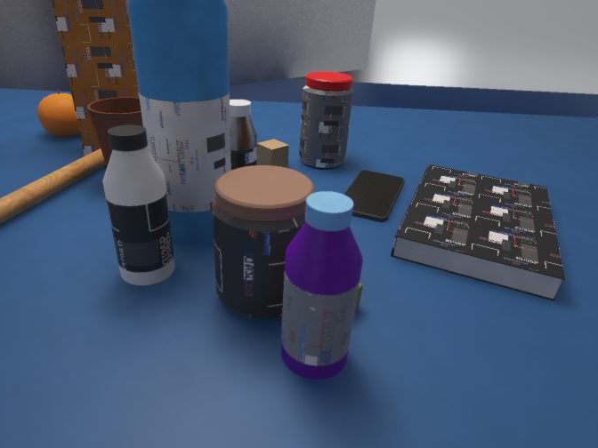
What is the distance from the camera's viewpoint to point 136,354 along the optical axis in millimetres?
321

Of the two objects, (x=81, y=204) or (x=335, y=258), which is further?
(x=81, y=204)

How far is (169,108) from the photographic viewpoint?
0.383 meters

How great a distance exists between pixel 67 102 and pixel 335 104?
44.9 cm

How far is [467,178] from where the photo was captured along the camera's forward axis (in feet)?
1.953

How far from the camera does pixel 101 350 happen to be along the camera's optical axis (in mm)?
322

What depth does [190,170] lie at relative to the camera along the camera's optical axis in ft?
1.359

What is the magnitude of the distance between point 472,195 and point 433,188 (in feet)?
0.157

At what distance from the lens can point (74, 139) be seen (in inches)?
28.41

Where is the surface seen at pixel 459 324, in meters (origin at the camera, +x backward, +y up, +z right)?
(-0.373, -0.089, 0.142)

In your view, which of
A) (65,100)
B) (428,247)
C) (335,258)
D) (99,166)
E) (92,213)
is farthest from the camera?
(65,100)

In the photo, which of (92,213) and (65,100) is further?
(65,100)

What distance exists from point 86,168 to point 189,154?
0.256 meters

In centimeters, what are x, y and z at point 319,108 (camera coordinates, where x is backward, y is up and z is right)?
(-61.0, 16.9, 3.1)

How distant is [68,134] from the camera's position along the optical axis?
2.335ft

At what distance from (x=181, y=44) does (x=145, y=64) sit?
0.040 meters

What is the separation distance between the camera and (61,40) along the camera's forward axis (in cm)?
57.3
